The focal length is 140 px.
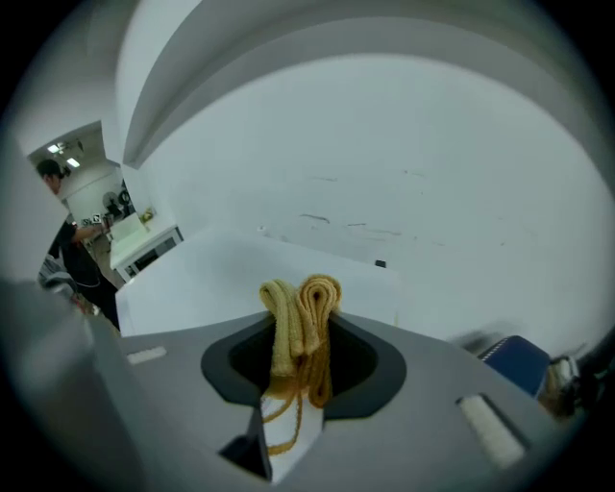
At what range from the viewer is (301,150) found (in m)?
0.285

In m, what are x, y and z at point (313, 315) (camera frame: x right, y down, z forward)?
(0.004, 0.047, 0.086)

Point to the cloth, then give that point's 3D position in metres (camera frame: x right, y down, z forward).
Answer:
(305, 298), at (-0.001, 0.036, 0.090)

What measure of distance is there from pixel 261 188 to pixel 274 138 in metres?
0.139

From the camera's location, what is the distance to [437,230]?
0.783 feet

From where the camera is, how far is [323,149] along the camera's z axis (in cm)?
26.6

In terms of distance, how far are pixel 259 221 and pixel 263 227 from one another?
3.41 inches

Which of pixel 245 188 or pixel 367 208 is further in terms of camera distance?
pixel 245 188

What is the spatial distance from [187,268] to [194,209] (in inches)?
23.82

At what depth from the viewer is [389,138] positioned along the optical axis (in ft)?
0.668

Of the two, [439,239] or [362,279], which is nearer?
[362,279]

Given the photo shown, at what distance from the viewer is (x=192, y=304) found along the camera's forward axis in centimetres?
16.2

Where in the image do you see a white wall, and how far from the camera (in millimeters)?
(404, 163), 214 millimeters

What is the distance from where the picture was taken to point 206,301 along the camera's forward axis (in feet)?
0.550

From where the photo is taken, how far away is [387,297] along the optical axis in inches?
6.27

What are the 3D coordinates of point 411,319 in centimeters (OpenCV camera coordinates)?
(34.4, 25.3, 38.4)

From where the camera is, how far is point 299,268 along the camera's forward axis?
0.211 meters

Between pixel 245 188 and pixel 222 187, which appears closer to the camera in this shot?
pixel 245 188

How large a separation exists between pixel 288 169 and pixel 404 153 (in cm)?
24.6
